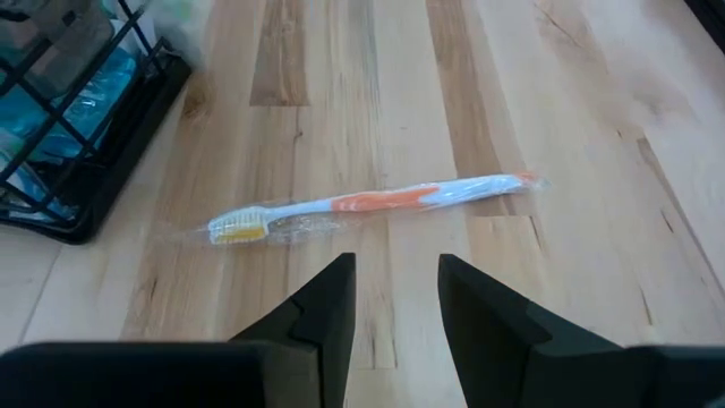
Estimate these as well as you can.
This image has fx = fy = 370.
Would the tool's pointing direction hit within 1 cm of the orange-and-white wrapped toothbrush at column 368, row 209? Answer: No
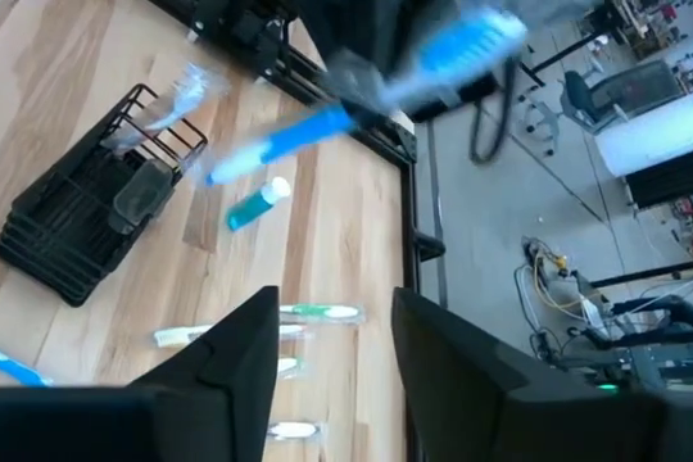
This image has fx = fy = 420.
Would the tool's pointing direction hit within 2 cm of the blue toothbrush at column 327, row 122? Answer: No
